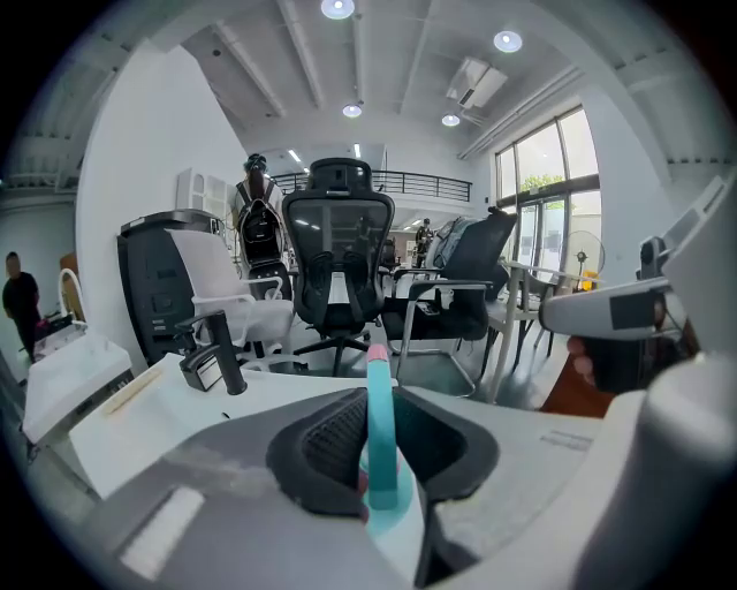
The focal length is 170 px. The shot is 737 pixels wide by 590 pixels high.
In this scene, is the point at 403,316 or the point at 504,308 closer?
the point at 403,316

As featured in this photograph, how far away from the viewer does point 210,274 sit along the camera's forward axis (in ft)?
2.164

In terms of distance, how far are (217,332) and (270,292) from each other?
956 millimetres

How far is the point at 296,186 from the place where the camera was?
4.475 meters

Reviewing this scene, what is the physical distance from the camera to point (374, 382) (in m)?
0.102

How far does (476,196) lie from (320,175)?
5602 mm

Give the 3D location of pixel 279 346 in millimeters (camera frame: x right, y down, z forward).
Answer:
(-666, 346, 1137)

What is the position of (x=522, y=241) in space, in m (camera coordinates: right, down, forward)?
(3.792, -1.439, 3.473)

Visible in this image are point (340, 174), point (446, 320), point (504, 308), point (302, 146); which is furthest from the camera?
point (302, 146)

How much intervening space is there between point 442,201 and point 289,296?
5.189 meters

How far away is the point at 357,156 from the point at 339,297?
224.79 inches

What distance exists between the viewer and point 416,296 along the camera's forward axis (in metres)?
0.627

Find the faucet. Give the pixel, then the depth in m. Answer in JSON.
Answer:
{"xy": [220, 352], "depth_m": 0.254}

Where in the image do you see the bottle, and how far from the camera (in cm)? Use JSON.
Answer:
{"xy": [380, 398], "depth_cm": 9.7}

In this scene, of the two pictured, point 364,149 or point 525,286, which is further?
point 364,149

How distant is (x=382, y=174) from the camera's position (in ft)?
14.460

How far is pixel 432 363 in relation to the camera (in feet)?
3.766

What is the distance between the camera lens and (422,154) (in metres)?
4.150

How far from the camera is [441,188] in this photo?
445.1 cm
